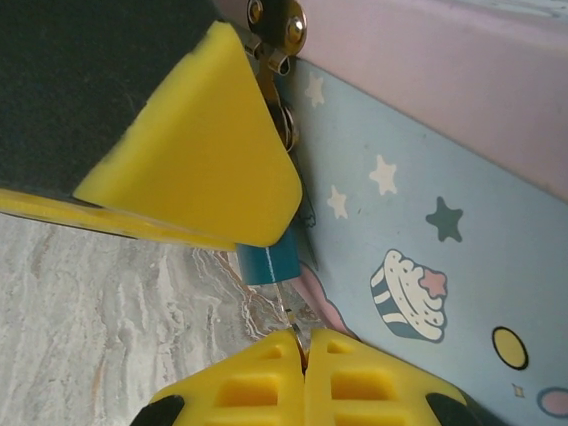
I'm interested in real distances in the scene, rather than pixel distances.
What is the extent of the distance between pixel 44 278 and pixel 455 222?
233mm

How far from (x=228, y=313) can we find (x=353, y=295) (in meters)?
0.108

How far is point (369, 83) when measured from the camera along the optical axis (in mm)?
63

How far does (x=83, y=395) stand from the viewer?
17.8 centimetres

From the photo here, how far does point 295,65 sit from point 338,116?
1.4 cm

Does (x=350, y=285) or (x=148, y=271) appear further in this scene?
(x=148, y=271)

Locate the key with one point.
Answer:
(292, 323)

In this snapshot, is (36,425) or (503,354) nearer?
(503,354)

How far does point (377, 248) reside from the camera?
7.5 centimetres

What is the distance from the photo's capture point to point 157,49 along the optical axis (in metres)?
0.051

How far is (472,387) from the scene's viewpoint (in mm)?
67

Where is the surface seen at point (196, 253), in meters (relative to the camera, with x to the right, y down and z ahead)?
(-0.046, 0.021, 0.207)

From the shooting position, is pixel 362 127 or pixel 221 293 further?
pixel 221 293

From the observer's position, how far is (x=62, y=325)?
0.203 metres

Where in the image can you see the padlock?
(268, 262)

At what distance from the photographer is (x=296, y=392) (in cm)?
6.6

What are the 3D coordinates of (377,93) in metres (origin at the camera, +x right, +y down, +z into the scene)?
(0.015, -0.019, 0.062)

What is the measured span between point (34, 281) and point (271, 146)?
0.215m

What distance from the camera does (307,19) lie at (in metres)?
0.068
